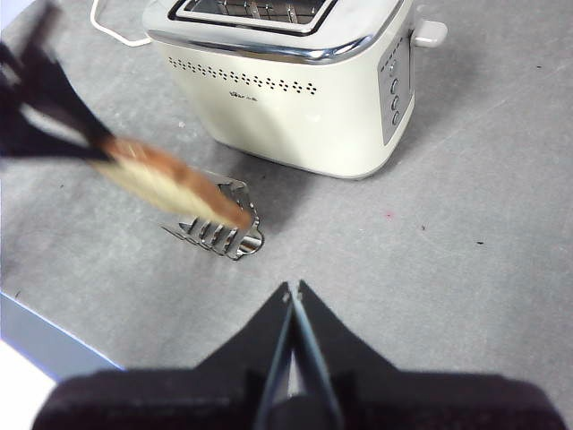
At which pixel can you see the blurred bread, and how far away, in millimeters? If it isn't there, say null.
<170, 184>, 324 millimeters
Give the pixel coordinates of a toaster. If it isn't there, say null.
<295, 80>
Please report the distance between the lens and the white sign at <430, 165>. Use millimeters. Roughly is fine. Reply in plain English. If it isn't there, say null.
null
Estimate, in the real 3D scene, the distance from the surface at <469, 331> to the rack at <219, 235>. Use millimeters. Roughly is fine. Reply in plain English. If it isn't there, say null.
Taking depth into account, the surface at <469, 331> and the rack at <219, 235> are 278 millimeters apart.
